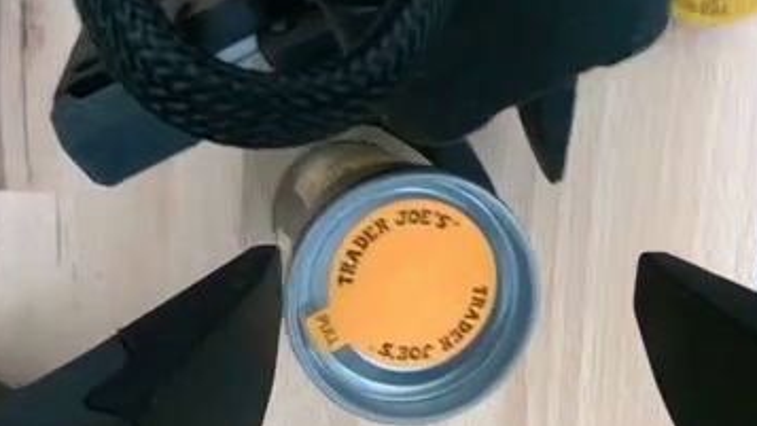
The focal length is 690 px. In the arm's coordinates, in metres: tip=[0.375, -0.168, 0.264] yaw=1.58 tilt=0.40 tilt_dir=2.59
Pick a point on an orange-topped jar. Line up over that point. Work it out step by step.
Orange-topped jar: pixel (410, 304)
Where the gripper would land: (434, 258)
Gap right in the picture ≈ -0.005 m
Gap up in the picture ≈ -0.009 m
Picture right, in the arm's axes = (cos(yaw), sin(yaw)) = (cos(1.58), sin(1.58)) = (-0.009, 1.000)
Picture up, in the arm's axes = (-sin(yaw), cos(yaw)) = (-1.000, -0.009)
Move = gap right * picture right + gap up * picture up = -0.005 * (-0.009, 1.000) + (-0.009) * (-1.000, -0.009) = (0.009, -0.005) m
Target = tip + move = (0.375, -0.168) + (0.009, -0.005) = (0.384, -0.173) m
Distance to move = sqrt(0.009^2 + (-0.005)^2) = 0.010 m
Lined up to begin with (within 0.02 m)? 0.010 < 0.02, so yes
